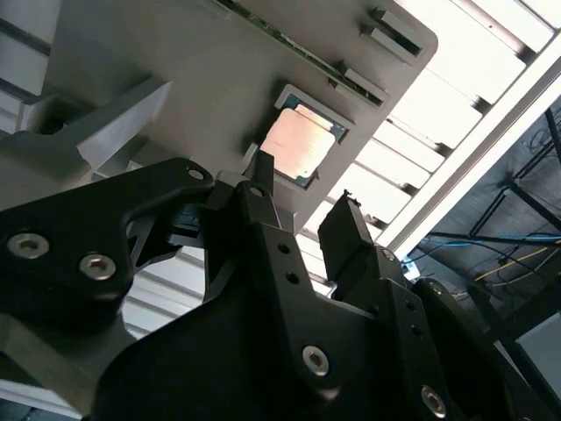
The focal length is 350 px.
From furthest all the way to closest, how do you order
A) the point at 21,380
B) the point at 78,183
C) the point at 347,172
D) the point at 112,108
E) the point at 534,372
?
the point at 534,372 → the point at 347,172 → the point at 112,108 → the point at 78,183 → the point at 21,380

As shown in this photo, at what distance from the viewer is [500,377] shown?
8.4cm

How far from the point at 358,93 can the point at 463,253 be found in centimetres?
132.3

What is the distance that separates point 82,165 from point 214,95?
0.132 metres

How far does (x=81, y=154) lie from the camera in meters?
0.132

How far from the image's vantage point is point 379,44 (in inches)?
8.36

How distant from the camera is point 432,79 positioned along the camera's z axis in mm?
242

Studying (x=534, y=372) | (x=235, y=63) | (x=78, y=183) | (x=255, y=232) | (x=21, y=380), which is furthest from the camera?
(x=534, y=372)

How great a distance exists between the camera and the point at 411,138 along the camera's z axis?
0.866 feet

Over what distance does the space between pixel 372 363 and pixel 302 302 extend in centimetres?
2.1

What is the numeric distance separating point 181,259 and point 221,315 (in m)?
0.266

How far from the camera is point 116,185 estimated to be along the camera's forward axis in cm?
8.7

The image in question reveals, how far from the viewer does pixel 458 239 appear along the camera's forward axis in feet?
3.878

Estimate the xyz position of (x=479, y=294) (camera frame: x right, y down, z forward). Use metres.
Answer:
(0.789, 0.338, 1.357)

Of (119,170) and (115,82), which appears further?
(119,170)

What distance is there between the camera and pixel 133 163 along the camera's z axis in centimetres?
22.5

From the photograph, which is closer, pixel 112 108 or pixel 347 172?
pixel 112 108

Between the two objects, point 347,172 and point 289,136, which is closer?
point 289,136

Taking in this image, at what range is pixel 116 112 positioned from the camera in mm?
170

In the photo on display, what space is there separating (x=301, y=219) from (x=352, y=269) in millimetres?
167

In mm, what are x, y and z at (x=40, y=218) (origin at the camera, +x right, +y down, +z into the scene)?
(-47, 2, 68)

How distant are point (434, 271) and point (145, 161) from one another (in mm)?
1340

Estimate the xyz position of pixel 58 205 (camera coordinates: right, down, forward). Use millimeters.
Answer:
(-47, -1, 73)
